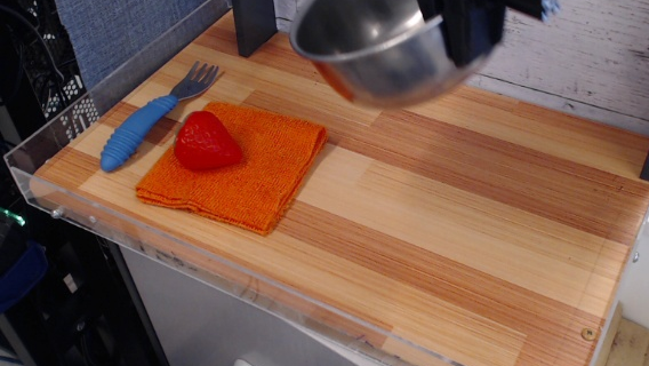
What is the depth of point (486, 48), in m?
0.335
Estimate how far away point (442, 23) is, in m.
0.332
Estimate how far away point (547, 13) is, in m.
0.285
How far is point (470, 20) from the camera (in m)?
0.306
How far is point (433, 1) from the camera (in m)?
0.320
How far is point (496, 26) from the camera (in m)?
0.332
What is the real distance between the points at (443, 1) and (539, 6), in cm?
5.7
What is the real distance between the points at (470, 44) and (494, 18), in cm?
2.1
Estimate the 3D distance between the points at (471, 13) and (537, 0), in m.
0.033
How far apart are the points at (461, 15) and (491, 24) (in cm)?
2.7
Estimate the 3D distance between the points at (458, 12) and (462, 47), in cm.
2.2
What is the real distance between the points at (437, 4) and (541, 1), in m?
0.059
